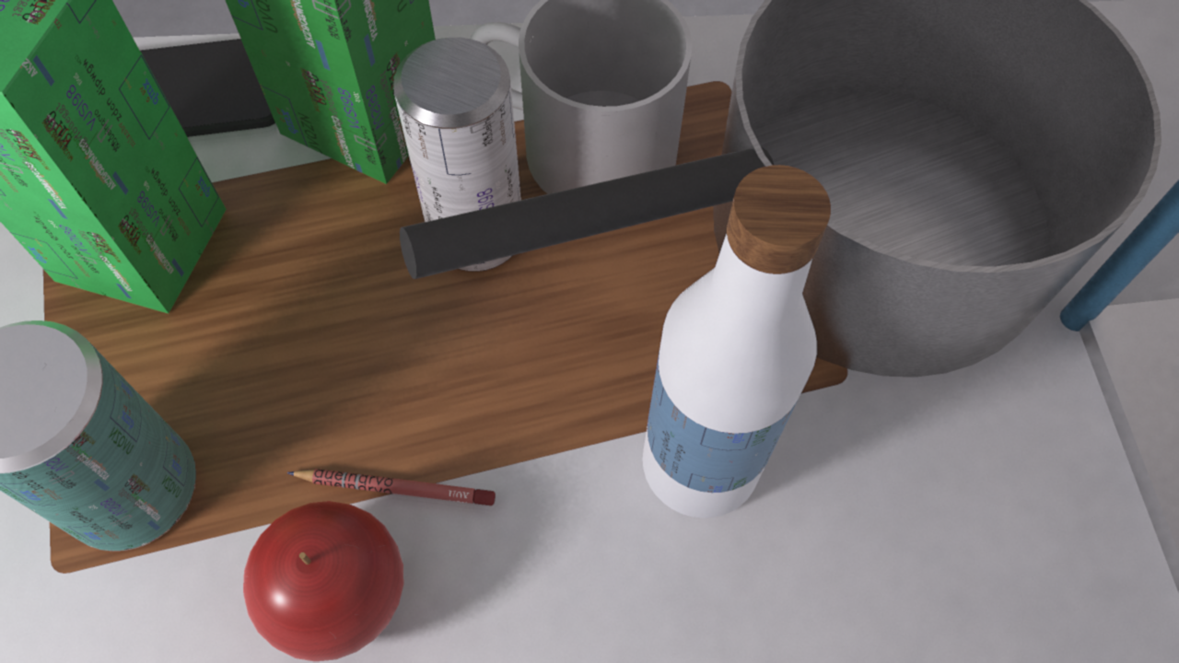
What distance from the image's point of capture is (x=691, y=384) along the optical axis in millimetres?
385

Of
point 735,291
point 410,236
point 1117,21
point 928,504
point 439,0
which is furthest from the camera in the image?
point 439,0

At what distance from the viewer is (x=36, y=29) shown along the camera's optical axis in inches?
16.13

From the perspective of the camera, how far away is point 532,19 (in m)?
0.538

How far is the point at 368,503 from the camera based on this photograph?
509 mm

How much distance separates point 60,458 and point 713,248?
34.4 cm

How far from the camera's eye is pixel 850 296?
48.3cm

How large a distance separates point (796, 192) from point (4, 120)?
319mm

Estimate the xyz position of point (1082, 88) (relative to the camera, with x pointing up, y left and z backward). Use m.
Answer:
(0.127, -0.258, -0.535)

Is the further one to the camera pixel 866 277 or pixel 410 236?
pixel 866 277

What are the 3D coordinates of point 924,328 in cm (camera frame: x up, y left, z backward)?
(0.2, -16.1, -49.0)

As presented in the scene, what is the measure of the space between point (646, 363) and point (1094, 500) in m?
0.236

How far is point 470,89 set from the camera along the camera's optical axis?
45.8 cm

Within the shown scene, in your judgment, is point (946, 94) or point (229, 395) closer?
point (229, 395)

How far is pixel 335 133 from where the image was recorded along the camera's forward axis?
0.575 meters

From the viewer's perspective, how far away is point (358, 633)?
1.435 ft

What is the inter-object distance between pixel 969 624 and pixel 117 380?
1.315ft
